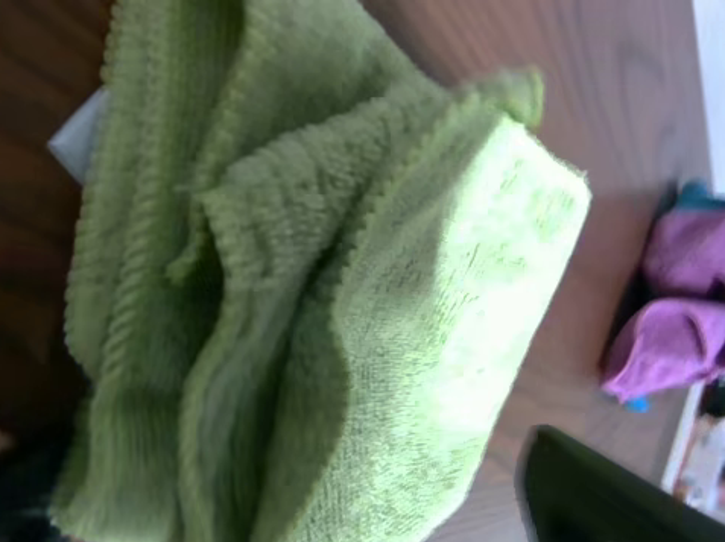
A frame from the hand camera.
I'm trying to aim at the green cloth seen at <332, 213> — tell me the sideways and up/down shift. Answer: 0.3 in to the right and 1.8 in up
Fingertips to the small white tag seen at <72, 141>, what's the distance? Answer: 2.7 in
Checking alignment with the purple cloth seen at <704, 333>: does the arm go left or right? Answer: right
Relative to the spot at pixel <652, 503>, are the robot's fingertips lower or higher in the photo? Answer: higher
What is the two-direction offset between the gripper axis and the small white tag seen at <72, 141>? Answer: 1.5 in to the left and 2.2 in up
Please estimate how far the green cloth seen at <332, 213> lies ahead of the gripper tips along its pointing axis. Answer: 0.3 in
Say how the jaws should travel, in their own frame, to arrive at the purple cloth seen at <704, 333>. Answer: 12.4 in to the right, 5.3 in down and 9.8 in forward
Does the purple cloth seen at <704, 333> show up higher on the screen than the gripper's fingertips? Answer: yes
